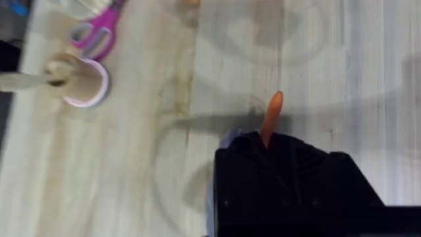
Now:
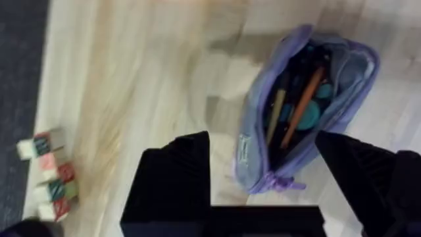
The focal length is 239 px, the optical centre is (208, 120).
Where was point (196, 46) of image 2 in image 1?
[149, 160]
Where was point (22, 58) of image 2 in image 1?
out of view
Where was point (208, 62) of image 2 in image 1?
[162, 172]
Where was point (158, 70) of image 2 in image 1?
[116, 191]
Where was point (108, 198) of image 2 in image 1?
out of view
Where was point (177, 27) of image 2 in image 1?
[128, 147]
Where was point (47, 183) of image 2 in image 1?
out of view
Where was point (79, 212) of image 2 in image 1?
out of view
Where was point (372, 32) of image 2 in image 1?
[291, 118]
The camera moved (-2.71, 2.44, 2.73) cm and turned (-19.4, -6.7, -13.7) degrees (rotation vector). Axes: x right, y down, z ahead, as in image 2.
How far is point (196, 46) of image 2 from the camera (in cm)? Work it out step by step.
Same point in image 1: (149, 160)
Lens distortion: small
Without the rotation = (149, 160) rotated by (19.4, 6.7, 13.7) degrees = (180, 67)
Parallax in y = 67 - 46 = 21 px
Pixels from centre = 67 - 120 = -53 px
Depth = (focal length · move down - pixels from centre · move ahead) / parallax = (239 · 2.44 - (-53) · 2.73) / 21 = (583.16 - (-144.69)) / 21 = 727.85 / 21 = 34.7 cm
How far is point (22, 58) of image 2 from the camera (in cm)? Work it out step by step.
Same point in image 1: out of view, so can't triangulate
Depth ≈ 152.7 cm
